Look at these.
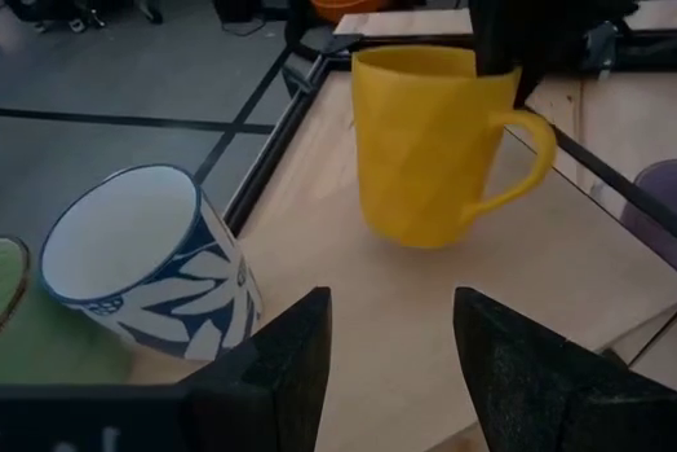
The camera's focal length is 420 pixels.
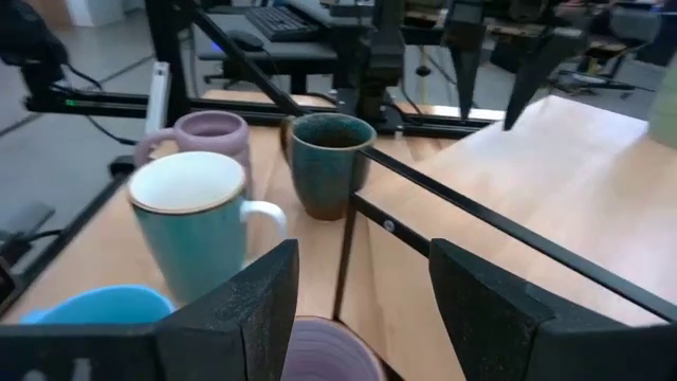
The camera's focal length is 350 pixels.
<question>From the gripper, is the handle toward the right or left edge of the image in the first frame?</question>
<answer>right</answer>
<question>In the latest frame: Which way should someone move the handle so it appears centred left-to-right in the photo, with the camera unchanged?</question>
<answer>right</answer>
